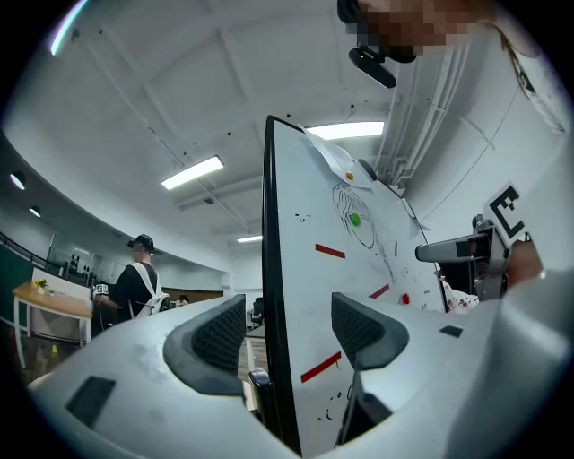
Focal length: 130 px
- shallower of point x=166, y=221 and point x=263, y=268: point x=263, y=268
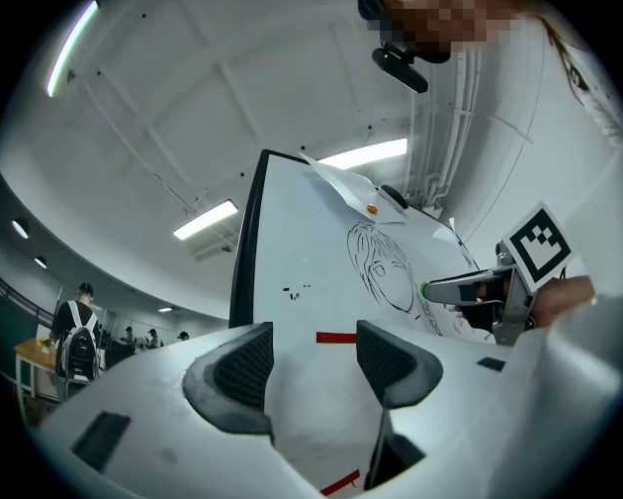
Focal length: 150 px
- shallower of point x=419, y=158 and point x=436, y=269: point x=436, y=269
